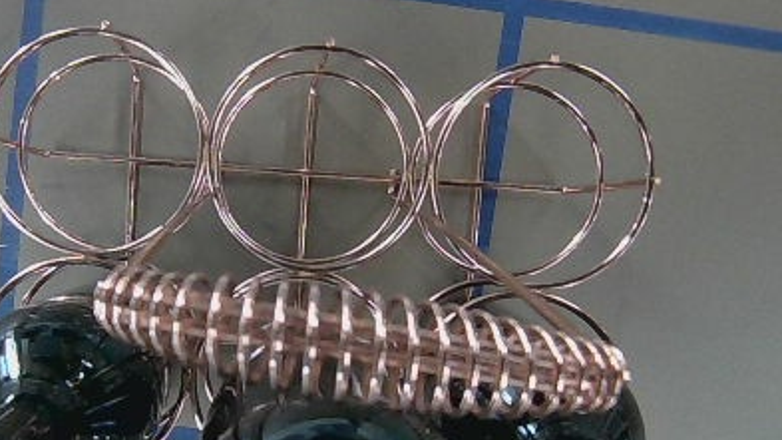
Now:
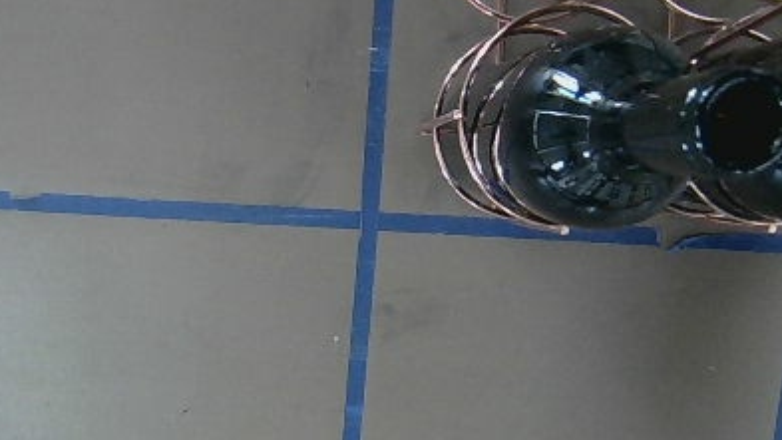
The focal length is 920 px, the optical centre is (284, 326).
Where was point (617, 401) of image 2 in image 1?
out of view
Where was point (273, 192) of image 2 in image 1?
out of view
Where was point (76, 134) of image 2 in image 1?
out of view
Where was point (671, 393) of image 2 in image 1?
out of view
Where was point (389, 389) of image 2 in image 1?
out of view
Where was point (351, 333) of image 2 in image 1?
out of view
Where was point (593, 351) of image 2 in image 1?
out of view
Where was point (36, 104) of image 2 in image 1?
out of view
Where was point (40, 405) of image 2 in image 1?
out of view
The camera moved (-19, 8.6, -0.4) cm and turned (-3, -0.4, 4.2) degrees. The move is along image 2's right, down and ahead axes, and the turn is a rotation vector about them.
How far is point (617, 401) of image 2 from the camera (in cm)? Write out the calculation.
Match in image 1: out of view, so can't triangulate
Depth ≈ 50.3 cm
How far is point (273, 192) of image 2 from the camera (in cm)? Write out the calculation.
Match in image 1: out of view, so can't triangulate
Depth ≈ 48.4 cm
